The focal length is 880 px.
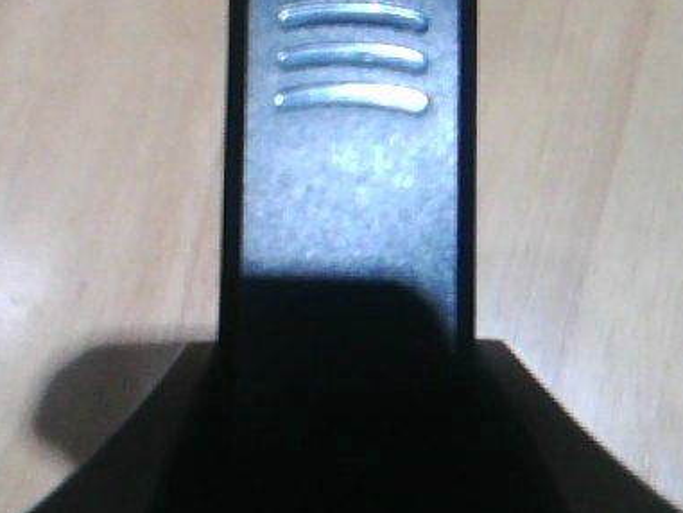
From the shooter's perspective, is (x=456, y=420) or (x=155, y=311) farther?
(x=155, y=311)

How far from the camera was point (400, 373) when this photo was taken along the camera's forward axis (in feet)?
0.33

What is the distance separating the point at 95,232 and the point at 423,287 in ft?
0.60

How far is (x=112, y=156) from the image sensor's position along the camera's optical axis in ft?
0.89

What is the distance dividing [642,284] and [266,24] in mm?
178

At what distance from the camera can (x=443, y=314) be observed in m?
0.10

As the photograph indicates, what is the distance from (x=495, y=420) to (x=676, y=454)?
0.542ft

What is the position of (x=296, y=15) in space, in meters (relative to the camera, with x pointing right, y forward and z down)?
(-0.005, 0.105, -0.029)

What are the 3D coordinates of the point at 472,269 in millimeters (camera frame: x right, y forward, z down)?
(15, 104, 2)

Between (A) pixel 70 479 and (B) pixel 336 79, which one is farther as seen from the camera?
(B) pixel 336 79

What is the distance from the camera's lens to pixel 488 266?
10.06 inches

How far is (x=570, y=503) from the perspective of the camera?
0.08 m

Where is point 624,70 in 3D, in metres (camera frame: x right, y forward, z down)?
(0.086, 0.266, -0.056)

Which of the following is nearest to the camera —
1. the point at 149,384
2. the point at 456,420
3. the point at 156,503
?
the point at 156,503

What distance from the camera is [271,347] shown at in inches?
3.99

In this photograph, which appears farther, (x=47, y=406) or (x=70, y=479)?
(x=47, y=406)

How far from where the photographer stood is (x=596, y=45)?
0.27 metres

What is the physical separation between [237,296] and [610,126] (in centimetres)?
18.9

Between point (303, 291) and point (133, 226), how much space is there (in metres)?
0.17

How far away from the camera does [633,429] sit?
245mm

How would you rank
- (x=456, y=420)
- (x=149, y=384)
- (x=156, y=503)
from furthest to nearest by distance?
1. (x=149, y=384)
2. (x=456, y=420)
3. (x=156, y=503)

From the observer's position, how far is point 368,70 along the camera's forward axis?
105 mm
